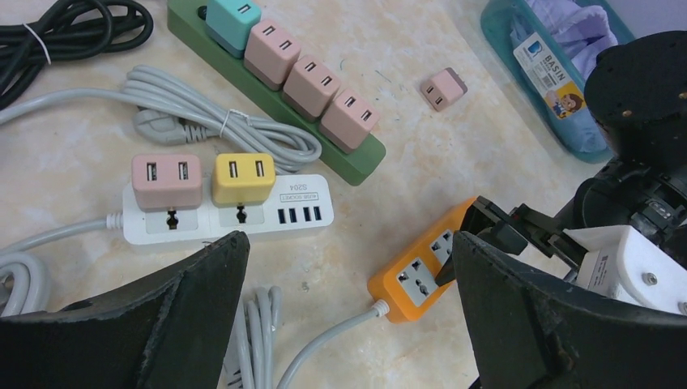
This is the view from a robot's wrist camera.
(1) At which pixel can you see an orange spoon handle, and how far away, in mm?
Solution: No orange spoon handle in view.
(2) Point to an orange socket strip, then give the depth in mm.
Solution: 415,275, 312 mm
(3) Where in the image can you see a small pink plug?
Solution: 443,88
